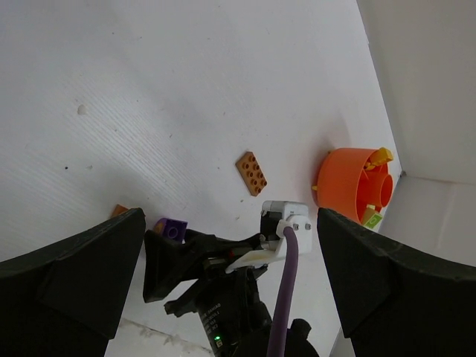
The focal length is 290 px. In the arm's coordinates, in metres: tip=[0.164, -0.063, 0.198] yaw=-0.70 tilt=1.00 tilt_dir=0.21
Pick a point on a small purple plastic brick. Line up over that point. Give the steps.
Small purple plastic brick: pixel (169, 228)
Spot straight below the gripper: (98, 176)
Offset right in the picture ≈ 0.067 m
Offset up in the picture ≈ -0.067 m
Picture right, in the arm's axes = (cos(yaw), sin(yaw)) = (cos(-0.70), sin(-0.70)) = (0.765, -0.644)
Picture up, in the arm's axes = (-sin(yaw), cos(yaw)) = (0.644, 0.765)
Move = offset right * picture right + offset up * picture up = 0.067 * (0.765, -0.644) + (-0.067) * (0.644, 0.765) = (0.008, -0.094) m
Goal = tip + move = (0.164, -0.063) + (0.008, -0.094) = (0.172, -0.157) m
Length of the move = sqrt(0.008^2 + (-0.094)^2) = 0.094 m
Lined up to begin with (within 0.02 m)? 0.094 >= 0.02, so no
